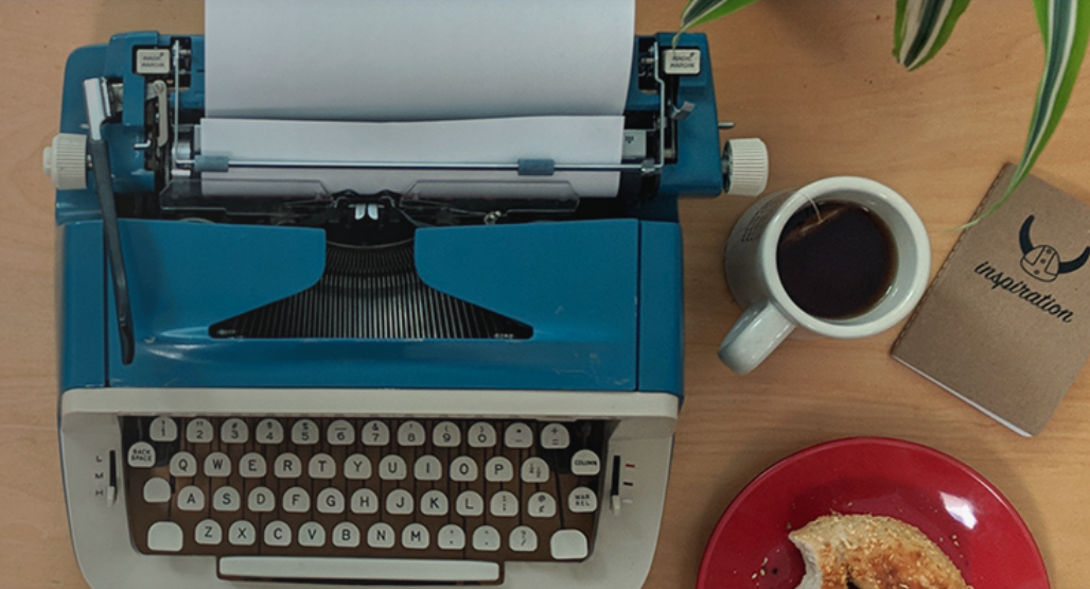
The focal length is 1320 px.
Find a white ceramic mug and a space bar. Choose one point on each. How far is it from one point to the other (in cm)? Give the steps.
White ceramic mug: pixel (772, 291), depth ≈ 63.1 cm
Space bar: pixel (356, 570), depth ≈ 69.4 cm
Difference in the image plane ≈ 25.3 cm
Depth difference = 69.4 − 63.1 = 6.3 cm
Straight-line distance = √(difference in the image plane² + depth difference²) = √(25.3² + 6.3²) = 26.1 cm
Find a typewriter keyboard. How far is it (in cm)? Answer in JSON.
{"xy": [364, 487], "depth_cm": 70.7}
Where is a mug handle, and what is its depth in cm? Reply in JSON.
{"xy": [754, 338], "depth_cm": 63.4}
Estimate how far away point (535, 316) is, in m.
0.619
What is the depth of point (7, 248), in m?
0.711
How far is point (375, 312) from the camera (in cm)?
63.8
